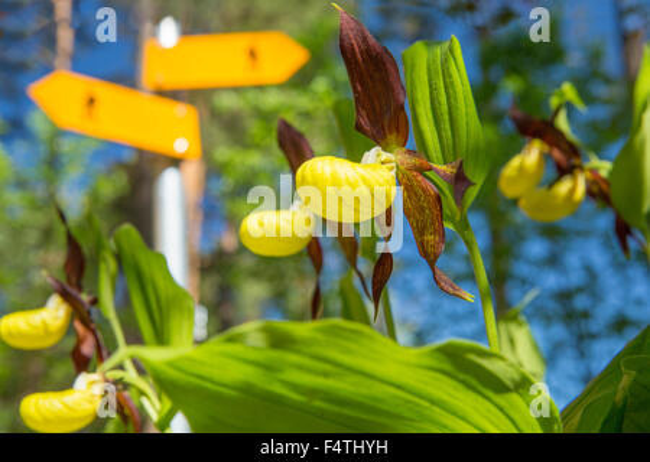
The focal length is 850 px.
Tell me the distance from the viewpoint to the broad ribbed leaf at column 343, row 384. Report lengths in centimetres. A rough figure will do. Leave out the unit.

25

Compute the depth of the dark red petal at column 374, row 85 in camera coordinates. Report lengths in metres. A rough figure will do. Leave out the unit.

0.29

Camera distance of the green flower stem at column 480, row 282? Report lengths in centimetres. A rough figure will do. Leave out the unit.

30

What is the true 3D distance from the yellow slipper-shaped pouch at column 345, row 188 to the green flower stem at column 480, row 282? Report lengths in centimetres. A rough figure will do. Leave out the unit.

6

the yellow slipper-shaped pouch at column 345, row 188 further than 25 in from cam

No

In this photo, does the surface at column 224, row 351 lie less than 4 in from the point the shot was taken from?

No

